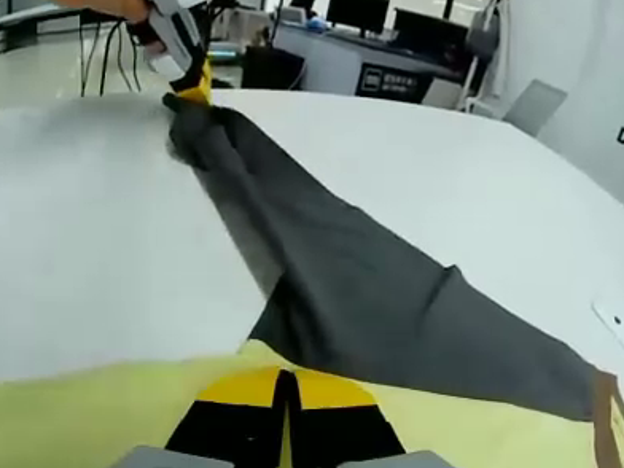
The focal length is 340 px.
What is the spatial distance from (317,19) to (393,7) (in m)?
1.707

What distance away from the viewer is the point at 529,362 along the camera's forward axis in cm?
14.5

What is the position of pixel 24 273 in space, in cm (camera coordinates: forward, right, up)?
(12.3, -14.2, -2.2)

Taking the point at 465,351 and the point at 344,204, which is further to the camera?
the point at 344,204

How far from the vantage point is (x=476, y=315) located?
16.6cm

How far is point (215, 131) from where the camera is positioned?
0.814 ft

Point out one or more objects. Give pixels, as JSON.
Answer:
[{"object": "tan band", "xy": [618, 452]}]

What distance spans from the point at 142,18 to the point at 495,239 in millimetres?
327

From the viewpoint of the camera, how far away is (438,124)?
501mm

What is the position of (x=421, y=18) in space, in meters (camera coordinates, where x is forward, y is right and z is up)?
(2.760, 1.159, 2.124)

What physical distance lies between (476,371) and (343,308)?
0.073m

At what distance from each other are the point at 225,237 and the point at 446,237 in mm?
154

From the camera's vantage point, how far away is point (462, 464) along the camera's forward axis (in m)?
0.099

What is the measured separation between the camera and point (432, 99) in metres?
2.053

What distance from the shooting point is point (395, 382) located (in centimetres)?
12.8

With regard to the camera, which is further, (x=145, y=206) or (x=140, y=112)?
(x=140, y=112)

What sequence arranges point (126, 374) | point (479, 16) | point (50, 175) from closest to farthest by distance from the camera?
point (126, 374), point (50, 175), point (479, 16)

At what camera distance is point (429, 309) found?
16.0cm
